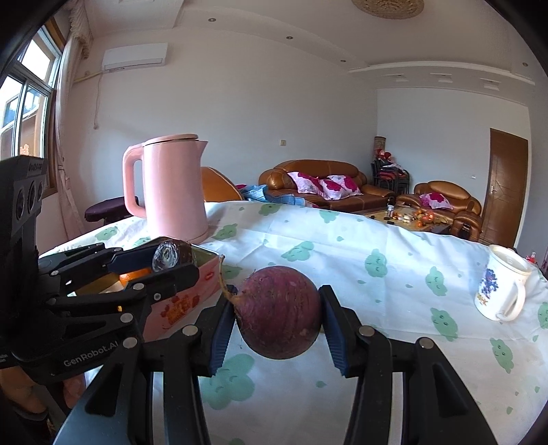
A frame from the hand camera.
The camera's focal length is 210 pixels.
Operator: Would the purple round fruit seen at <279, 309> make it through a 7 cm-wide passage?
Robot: Yes
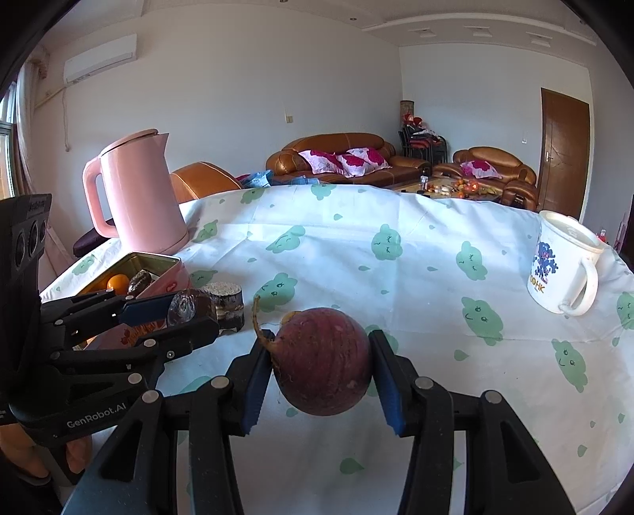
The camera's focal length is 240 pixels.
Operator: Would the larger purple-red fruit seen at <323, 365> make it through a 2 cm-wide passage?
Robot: No
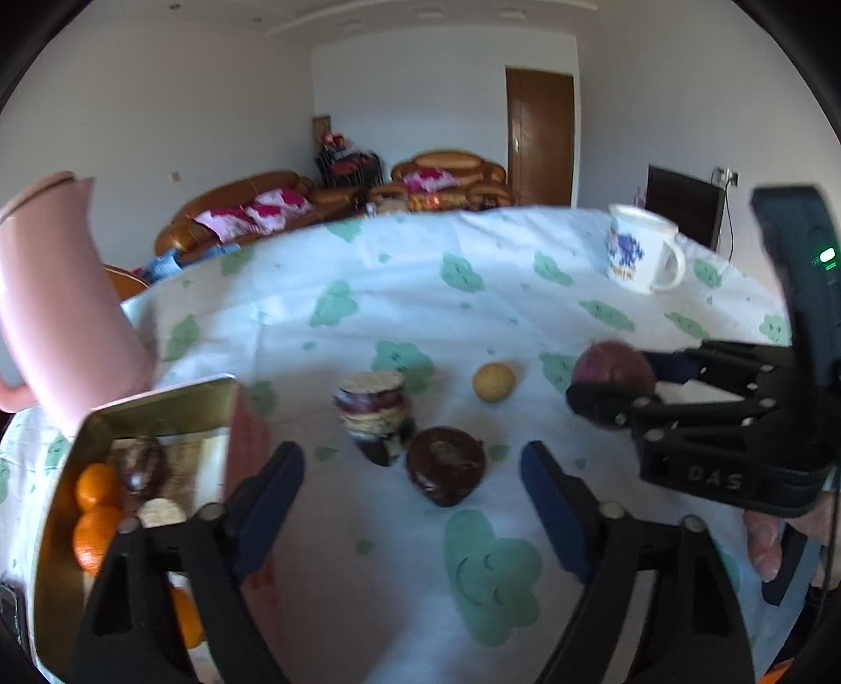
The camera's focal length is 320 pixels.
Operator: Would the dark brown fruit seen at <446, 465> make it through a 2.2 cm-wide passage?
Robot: No
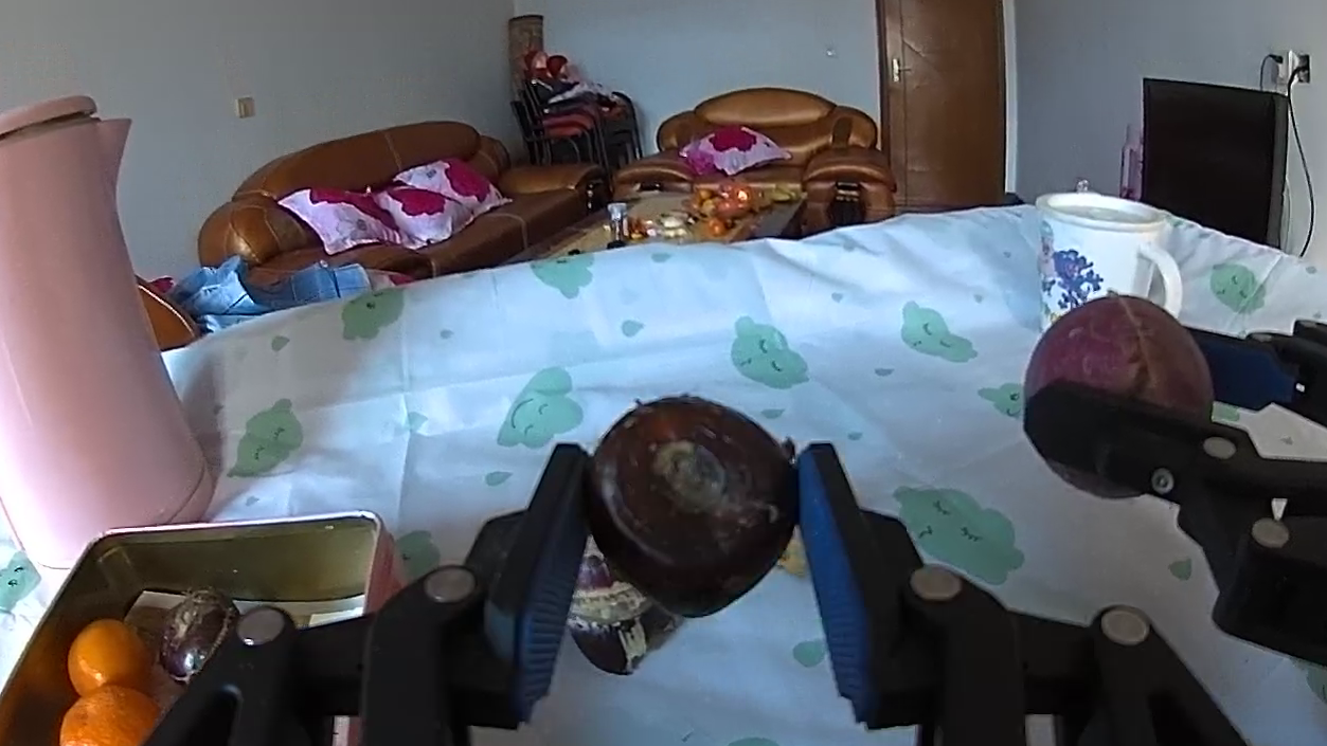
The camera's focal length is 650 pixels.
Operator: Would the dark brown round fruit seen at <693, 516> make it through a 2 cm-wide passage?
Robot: No
